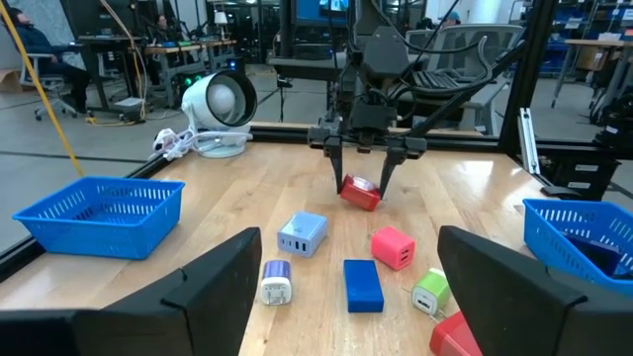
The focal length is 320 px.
Please compute the straight-line distance between the pink cube at pixel x=395, y=248 and the light blue plug at pixel x=304, y=234.
(A) 12 inches
(B) 7 inches
(C) 4 inches
Answer:
(C)
2.2 inches wide hole, the dark blue block pass or not
(A) Yes
(B) No
Answer:
(A)
